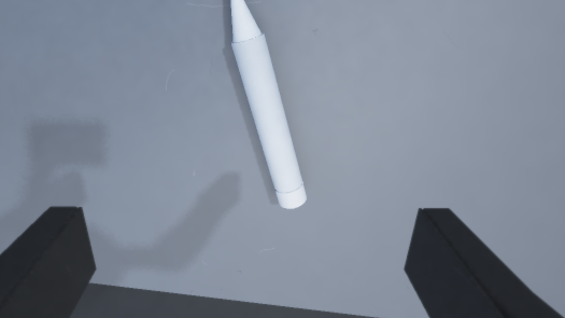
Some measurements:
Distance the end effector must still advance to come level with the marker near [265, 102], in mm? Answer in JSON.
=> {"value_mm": 105}
